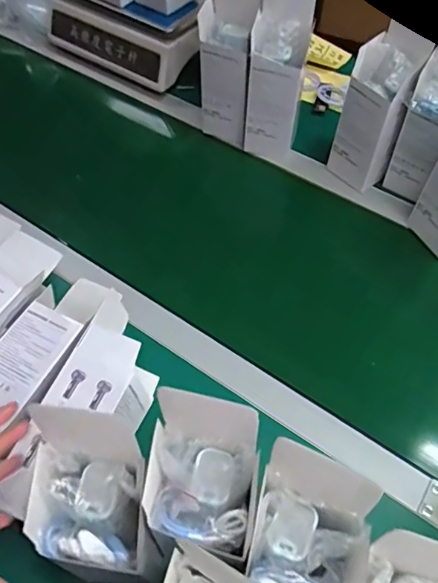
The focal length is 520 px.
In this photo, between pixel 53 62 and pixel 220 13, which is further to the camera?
pixel 53 62

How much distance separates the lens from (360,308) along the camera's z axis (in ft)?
2.759

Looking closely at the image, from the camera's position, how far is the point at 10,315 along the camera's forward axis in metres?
0.559

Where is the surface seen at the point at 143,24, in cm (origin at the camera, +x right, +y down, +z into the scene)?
(-12.5, -44.0, 83.7)

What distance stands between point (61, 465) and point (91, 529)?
0.167 ft

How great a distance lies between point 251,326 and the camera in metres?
0.844

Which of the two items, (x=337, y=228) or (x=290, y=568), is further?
(x=337, y=228)

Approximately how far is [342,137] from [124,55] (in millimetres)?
409

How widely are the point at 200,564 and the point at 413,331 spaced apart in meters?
0.596

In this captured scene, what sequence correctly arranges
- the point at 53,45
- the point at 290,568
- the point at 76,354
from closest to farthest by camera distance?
the point at 290,568 → the point at 76,354 → the point at 53,45

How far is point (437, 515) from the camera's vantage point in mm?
530

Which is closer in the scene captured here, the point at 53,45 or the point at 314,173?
the point at 314,173

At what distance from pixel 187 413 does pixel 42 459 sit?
11.0 centimetres

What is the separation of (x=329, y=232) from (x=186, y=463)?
21.56 inches

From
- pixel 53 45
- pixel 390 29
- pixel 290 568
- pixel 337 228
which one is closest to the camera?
pixel 290 568

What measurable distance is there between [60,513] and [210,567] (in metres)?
0.113

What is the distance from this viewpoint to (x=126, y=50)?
0.861 metres

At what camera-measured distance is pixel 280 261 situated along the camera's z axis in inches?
33.28

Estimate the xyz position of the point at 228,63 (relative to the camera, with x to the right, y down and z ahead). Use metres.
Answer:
(0.014, -0.330, 0.736)

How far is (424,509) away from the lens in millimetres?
527

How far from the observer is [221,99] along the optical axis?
0.772m

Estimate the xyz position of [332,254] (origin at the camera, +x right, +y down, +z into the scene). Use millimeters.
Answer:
(184, -60, 837)

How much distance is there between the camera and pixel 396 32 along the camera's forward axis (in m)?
0.636
